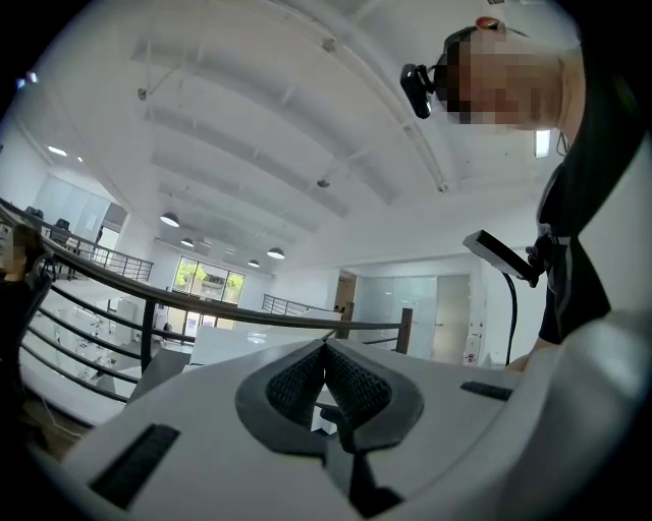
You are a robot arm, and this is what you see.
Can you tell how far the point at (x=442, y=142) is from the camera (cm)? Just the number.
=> 159
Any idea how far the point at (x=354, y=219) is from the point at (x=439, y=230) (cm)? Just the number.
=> 218
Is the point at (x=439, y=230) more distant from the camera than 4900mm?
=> No
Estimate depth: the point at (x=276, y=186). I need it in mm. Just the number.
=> 3701
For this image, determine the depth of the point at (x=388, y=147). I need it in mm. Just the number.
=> 2074
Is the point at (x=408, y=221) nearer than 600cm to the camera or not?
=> Yes
